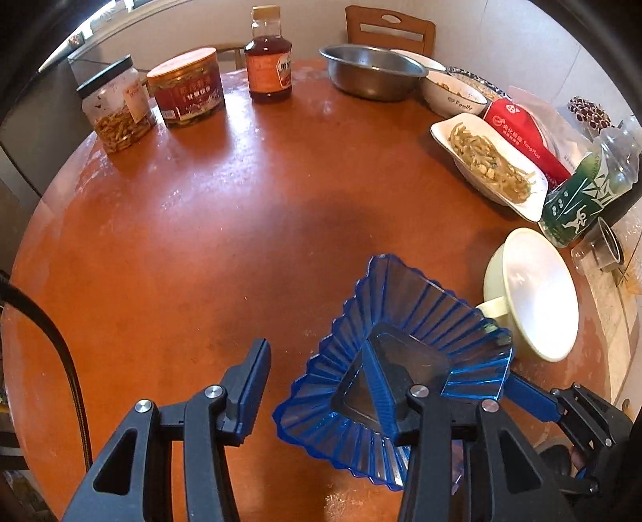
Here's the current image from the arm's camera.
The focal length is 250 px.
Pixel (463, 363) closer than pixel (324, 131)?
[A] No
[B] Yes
B
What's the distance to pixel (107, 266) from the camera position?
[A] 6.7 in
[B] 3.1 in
A
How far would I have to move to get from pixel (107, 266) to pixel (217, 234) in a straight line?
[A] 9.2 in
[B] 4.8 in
B
